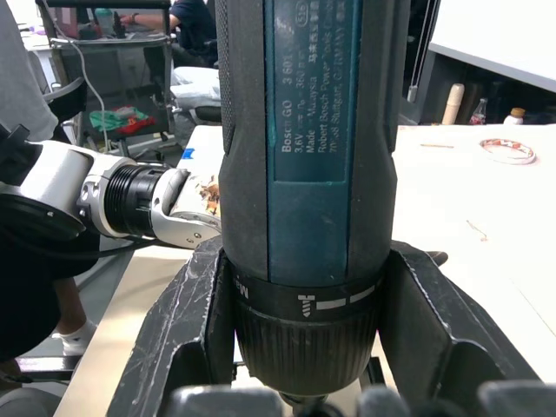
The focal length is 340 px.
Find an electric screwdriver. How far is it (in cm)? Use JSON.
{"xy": [311, 69], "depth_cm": 5.9}
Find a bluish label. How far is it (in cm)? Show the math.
Location: (314, 29)
Edges: (274, 91), (349, 91)
Apparent span = 349 - 274 = 75 px
Real span ~ 1.3 cm
Depth = focal length * real span / apparent span = 340 * 1.3 / 75 = 5.9 cm
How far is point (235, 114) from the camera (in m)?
0.064
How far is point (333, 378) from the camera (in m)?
0.080
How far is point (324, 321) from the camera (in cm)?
7.1
